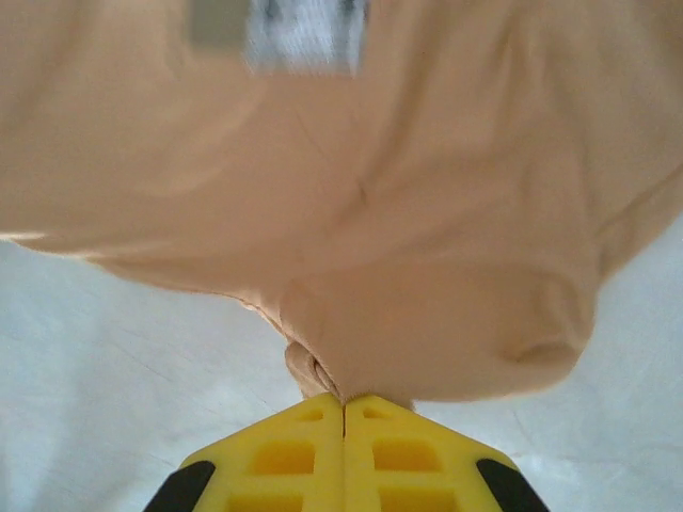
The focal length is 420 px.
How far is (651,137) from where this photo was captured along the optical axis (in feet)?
0.584

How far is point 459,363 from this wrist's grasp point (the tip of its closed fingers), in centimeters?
11.6

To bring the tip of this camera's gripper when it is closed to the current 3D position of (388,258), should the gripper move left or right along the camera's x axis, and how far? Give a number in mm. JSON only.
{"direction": "right", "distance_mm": 25}

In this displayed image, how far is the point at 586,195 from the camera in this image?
7.41 inches

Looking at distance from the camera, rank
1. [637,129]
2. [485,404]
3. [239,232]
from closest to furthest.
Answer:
[637,129]
[485,404]
[239,232]

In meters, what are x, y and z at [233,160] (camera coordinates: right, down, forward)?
(-0.062, -0.058, 0.251)

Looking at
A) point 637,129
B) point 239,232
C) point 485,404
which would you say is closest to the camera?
point 637,129

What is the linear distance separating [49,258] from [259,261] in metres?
0.218

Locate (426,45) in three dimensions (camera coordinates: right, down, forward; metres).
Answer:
(0.044, -0.105, 0.206)

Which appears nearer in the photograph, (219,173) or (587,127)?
(587,127)

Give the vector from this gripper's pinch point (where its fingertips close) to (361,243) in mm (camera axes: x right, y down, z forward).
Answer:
(12, -42, 130)

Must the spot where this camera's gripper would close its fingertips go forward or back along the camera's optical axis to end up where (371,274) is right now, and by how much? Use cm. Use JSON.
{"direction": "forward", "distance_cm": 12.3}

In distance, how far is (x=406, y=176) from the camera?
0.705ft

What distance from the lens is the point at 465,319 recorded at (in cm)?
19.8

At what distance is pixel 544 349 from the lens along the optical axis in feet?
0.636

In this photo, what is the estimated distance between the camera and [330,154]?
230 mm

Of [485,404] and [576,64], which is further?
[485,404]

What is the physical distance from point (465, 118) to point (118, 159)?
0.217 m

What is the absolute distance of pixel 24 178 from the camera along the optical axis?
0.283m

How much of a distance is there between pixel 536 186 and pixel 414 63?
0.085 m

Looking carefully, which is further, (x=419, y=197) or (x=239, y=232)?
(x=239, y=232)

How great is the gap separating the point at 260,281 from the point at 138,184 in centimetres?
10.8

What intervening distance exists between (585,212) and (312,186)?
13.6 cm

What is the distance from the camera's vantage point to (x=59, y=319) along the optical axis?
346mm

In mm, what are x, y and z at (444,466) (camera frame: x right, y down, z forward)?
(16, 31, 62)

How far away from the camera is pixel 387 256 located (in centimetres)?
21.6

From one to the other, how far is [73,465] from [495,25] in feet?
1.484
